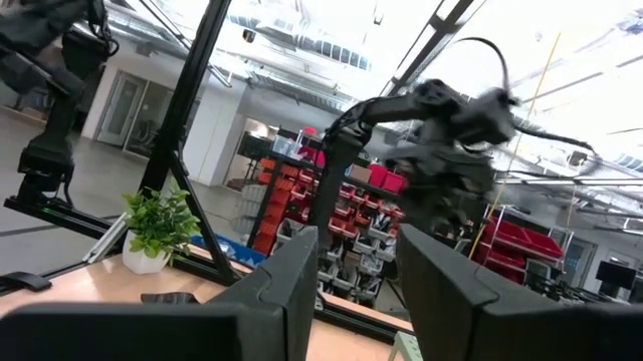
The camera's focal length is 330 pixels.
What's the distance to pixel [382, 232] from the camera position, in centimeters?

roughly 262.6 centimeters

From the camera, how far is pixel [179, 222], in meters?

roughly 0.666 meters

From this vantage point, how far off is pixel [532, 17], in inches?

roughly 107.9 inches

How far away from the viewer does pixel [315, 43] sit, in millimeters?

roughly 3859 millimeters

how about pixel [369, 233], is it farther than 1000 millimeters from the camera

yes

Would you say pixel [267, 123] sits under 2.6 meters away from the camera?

no

